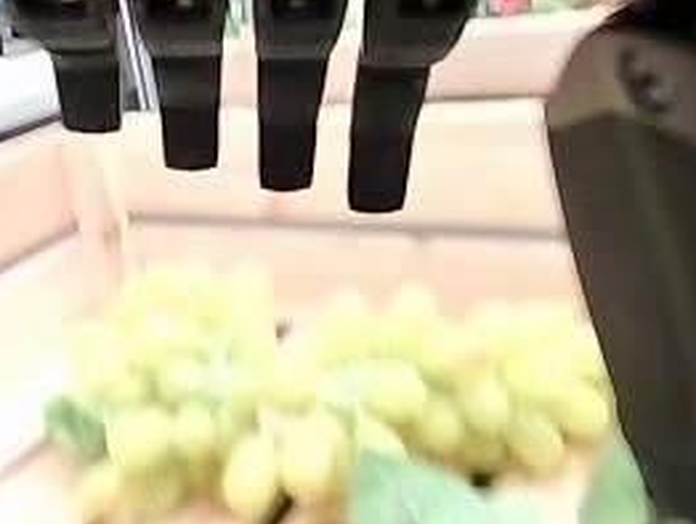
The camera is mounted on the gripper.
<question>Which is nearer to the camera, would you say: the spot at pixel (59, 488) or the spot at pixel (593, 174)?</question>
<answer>The spot at pixel (593, 174)</answer>
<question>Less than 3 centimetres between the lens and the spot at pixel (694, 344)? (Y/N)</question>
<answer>N</answer>
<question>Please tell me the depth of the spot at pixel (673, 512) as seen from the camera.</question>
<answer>8.7 centimetres</answer>
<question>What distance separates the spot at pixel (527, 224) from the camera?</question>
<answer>38.8 centimetres</answer>
